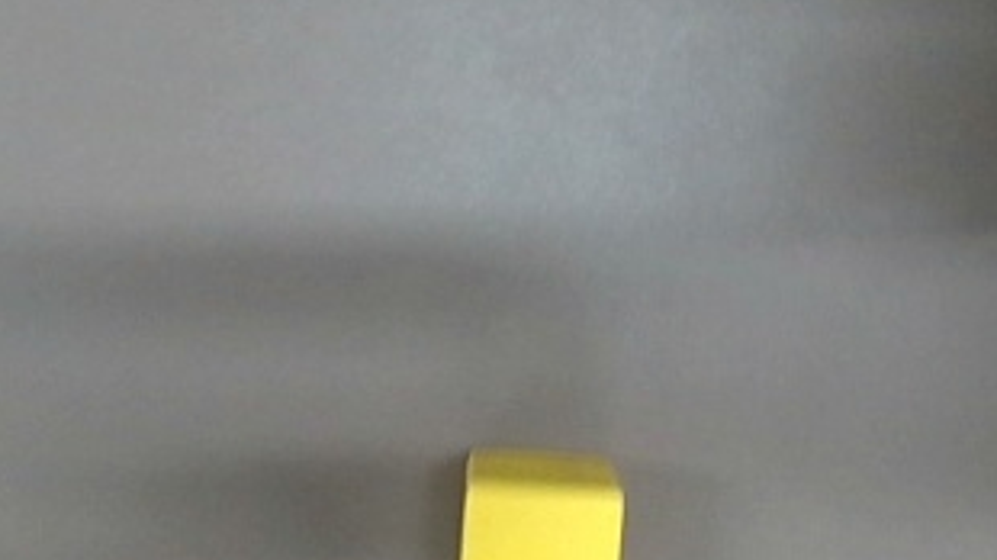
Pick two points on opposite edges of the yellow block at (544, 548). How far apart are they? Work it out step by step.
Physical size ≈ 4.9 cm
Endpoints: (464, 542), (618, 554)
Apparent size = √((618 − 464)² + (554 − 542)²) = 154 px
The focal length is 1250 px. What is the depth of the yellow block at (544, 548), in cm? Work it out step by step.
Depth = focal length × physical size / apparent size = 1250 × 4.9 / 154 = 39.8 cm
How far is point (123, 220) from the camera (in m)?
0.43
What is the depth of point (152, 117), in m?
0.43
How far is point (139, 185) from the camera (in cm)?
43.3
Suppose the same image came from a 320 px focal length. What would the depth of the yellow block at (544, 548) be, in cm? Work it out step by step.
Depth = focal length × physical size / apparent size = 320 × 4.9 / 154 = 10.2 cm
